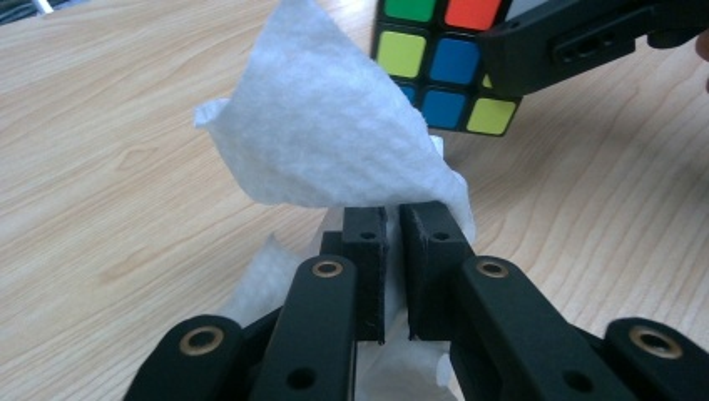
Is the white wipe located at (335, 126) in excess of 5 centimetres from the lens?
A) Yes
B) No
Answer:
A
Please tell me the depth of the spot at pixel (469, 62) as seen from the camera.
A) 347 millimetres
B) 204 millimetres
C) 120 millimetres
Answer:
C
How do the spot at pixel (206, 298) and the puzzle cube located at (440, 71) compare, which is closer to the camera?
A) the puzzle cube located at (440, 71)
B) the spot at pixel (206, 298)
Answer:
A
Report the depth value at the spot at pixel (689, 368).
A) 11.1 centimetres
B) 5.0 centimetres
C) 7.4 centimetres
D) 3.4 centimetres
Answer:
B
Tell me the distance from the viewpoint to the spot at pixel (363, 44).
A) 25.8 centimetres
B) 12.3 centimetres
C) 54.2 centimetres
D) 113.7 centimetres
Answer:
A
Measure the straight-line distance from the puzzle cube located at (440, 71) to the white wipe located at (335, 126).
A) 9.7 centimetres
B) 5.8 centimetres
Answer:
B
